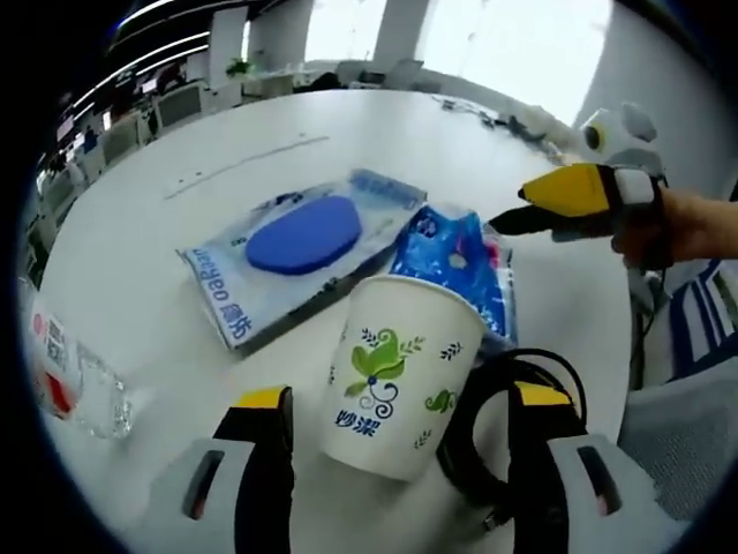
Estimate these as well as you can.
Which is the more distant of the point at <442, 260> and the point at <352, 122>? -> The point at <352, 122>
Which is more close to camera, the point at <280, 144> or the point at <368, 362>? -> The point at <368, 362>
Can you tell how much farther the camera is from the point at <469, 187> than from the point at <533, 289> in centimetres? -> ~10.8 cm
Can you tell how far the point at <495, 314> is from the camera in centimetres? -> ~17.6 cm
